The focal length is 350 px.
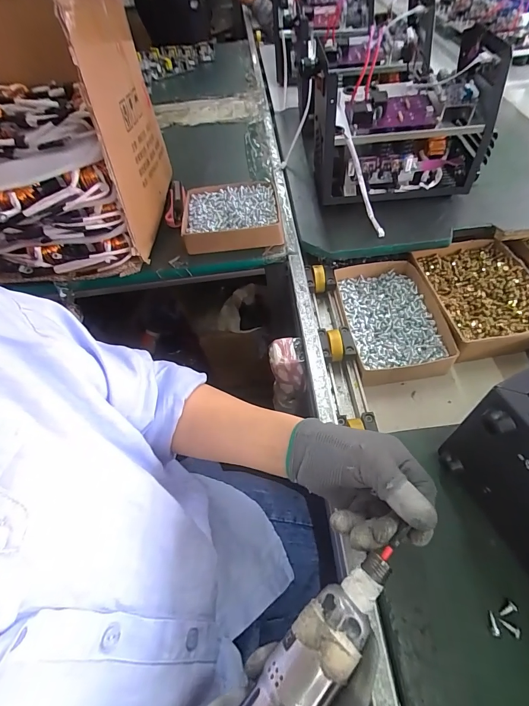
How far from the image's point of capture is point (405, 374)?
0.503 metres

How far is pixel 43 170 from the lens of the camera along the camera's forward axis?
1.684 feet

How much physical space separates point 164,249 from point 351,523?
59.7 centimetres

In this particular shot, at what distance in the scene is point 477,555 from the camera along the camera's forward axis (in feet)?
1.053

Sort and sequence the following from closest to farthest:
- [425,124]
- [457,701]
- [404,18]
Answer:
1. [457,701]
2. [425,124]
3. [404,18]

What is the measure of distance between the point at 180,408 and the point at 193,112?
0.906 meters

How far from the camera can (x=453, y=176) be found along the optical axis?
0.610m

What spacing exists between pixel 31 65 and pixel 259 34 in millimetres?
1121

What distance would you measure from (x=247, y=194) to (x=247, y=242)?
0.400ft

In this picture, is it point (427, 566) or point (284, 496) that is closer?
point (427, 566)

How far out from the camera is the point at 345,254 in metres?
0.570

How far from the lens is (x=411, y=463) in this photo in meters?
0.293

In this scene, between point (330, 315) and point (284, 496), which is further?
point (330, 315)

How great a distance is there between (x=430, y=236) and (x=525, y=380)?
38.8 cm

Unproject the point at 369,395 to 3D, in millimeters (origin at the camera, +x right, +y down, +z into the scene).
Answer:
(158, 62, 512)

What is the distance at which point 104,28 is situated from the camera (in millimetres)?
449

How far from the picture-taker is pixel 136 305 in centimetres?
113.7

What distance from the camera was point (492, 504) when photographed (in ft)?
1.045

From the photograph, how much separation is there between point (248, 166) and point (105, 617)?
79.4 cm

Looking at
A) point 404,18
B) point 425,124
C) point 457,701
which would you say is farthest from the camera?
point 404,18

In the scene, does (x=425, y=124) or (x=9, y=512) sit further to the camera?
(x=425, y=124)

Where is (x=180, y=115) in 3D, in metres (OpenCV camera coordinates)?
(-0.225, -0.646, 0.923)

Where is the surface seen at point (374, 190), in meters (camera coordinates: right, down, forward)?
(0.202, -0.297, 0.608)
